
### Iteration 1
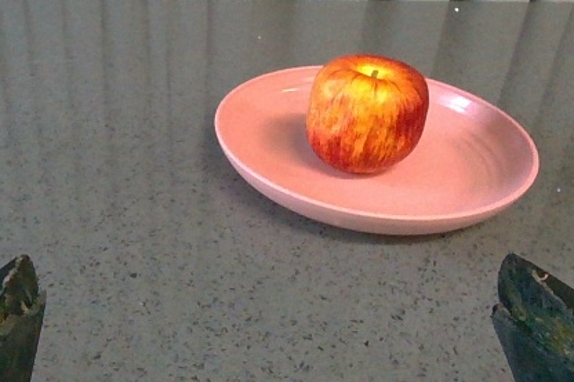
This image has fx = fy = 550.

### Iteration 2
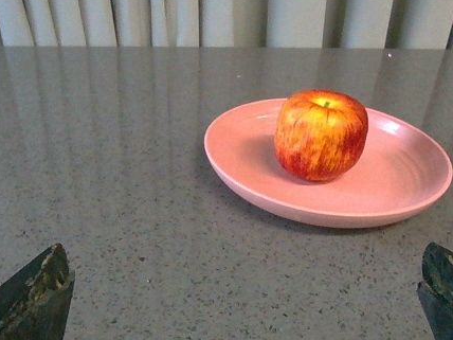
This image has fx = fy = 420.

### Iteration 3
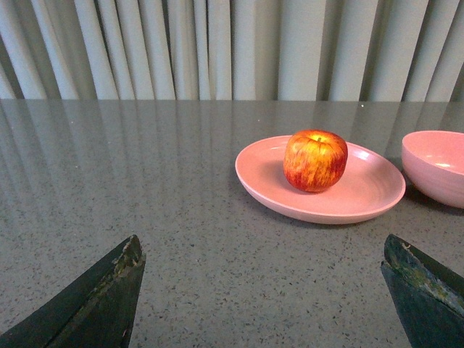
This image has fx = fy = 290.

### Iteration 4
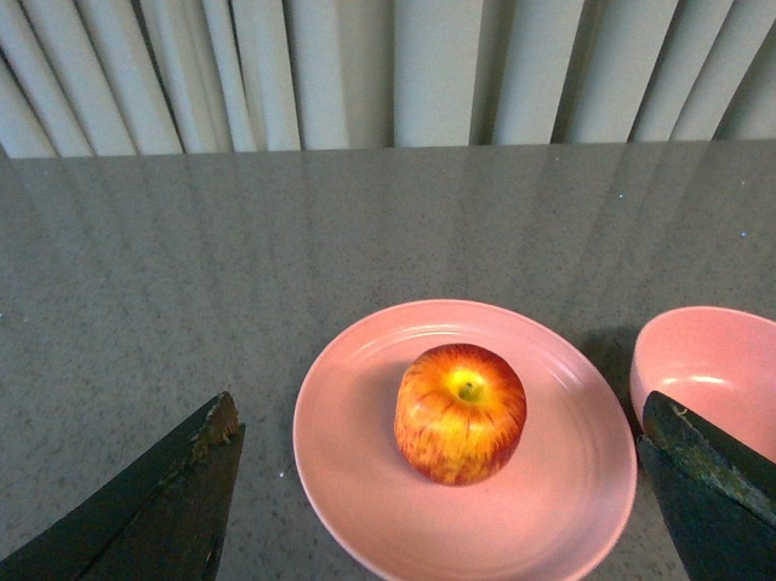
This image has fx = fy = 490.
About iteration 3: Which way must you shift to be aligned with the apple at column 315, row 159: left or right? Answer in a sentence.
The apple at column 315, row 159 is positioned to the gripper's right.
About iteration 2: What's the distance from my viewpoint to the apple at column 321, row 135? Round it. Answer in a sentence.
The camera depth at the apple at column 321, row 135 is 30 cm.
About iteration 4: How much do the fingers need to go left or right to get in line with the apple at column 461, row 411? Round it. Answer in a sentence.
Seen from the wrist camera, the apple at column 461, row 411 is offset from the fingertips by 3 cm to the right.
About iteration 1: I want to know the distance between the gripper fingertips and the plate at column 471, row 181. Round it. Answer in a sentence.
The gap between the jaw tips and the plate at column 471, row 181 is about 28 cm.
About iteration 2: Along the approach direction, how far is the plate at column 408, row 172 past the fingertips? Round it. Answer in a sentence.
The forward offset of the plate at column 408, row 172 from the gripper's fingertips along the tool axis is 22 cm.
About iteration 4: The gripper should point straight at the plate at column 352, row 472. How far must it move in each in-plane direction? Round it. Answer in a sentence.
In the wrist camera view, aligning the jaws with the plate at column 352, row 472 takes a move of 3 cm to the left and 16 cm down.
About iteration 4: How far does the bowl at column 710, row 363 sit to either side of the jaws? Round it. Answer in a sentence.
The sideways correction needed to align the end effector with the bowl at column 710, row 363 is 21 cm to the right.
